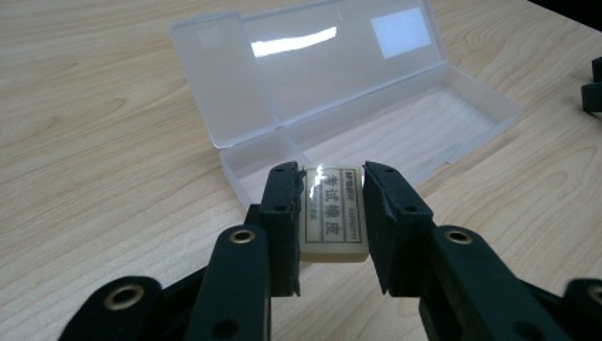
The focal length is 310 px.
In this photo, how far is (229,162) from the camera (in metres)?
0.19

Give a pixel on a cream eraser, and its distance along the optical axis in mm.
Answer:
(330, 213), 99 mm

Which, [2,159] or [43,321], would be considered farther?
[2,159]

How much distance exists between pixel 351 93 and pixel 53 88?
0.731 feet

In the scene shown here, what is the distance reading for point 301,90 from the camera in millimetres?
204

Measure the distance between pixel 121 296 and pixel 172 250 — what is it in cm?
10.9

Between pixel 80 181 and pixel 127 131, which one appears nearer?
pixel 80 181

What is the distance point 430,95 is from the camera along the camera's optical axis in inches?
10.39

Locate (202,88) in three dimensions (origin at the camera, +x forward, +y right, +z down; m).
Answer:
(0.174, -0.056, -0.046)

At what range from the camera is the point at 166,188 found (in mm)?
184

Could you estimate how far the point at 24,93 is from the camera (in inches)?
8.82

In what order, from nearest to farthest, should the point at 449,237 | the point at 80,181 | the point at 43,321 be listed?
1. the point at 449,237
2. the point at 43,321
3. the point at 80,181

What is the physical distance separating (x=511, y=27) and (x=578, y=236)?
0.935 ft

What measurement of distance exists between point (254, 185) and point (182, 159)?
51 mm

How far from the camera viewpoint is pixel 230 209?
17.9 cm

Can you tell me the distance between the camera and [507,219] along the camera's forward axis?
19.0 centimetres

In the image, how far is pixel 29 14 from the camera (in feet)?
0.95

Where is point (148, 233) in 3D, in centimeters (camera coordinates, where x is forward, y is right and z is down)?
(16.5, -8.2, 3.4)
